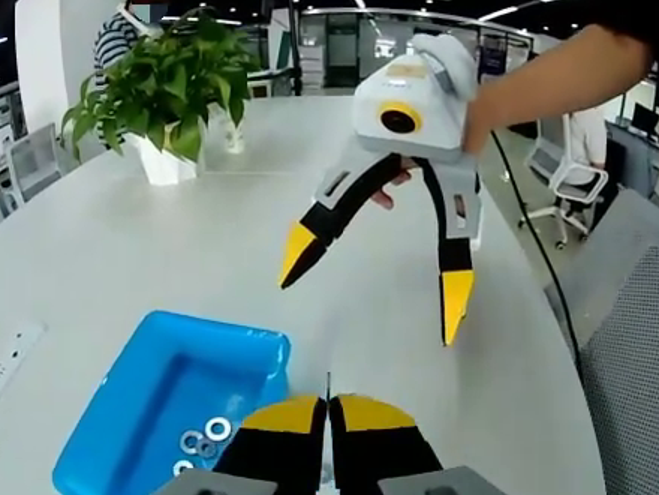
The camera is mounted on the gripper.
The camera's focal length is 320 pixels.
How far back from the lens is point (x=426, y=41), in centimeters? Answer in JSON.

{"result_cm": 17.4}

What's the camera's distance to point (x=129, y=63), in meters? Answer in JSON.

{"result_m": 0.407}

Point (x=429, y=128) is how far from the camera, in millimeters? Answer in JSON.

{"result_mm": 182}

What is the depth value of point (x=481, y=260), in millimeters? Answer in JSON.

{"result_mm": 359}

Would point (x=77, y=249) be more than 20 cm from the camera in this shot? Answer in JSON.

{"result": true}

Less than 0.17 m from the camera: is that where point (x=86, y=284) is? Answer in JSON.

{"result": false}

